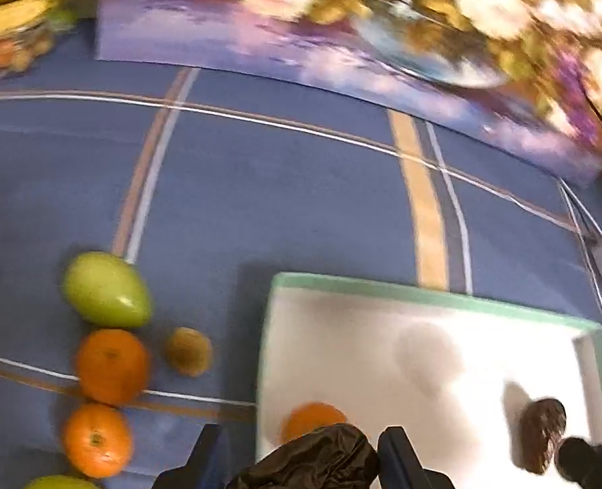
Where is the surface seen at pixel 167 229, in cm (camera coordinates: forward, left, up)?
(25.0, 8.4, 1.2)

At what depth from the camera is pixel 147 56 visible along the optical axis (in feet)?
1.122

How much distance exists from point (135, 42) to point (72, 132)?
4.66 inches

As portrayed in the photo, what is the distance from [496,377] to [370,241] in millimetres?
134

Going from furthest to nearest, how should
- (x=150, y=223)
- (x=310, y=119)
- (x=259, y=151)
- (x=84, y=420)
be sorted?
1. (x=310, y=119)
2. (x=259, y=151)
3. (x=150, y=223)
4. (x=84, y=420)

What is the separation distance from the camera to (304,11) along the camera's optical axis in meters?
0.325

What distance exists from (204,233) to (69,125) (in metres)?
0.154

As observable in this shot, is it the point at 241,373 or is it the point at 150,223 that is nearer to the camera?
the point at 241,373

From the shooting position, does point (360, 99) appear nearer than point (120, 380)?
No

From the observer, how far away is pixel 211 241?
0.832 ft

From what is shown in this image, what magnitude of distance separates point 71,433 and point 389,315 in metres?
0.199

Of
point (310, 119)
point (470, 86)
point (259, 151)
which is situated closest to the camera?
point (259, 151)

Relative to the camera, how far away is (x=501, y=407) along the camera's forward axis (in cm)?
24.6

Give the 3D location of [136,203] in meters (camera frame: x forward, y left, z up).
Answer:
(0.254, 0.107, 0.030)

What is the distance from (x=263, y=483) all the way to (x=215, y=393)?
12.0 centimetres

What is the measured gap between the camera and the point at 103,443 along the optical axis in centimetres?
15.4

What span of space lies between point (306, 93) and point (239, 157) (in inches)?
4.71

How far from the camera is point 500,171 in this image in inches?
15.76

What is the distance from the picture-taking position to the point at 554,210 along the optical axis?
1.315ft

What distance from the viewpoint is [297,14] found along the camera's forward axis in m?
0.328

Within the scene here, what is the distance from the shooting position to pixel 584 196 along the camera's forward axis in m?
0.452

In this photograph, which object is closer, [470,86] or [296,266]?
[296,266]

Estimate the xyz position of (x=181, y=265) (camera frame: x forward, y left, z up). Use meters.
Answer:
(0.240, 0.072, -0.011)
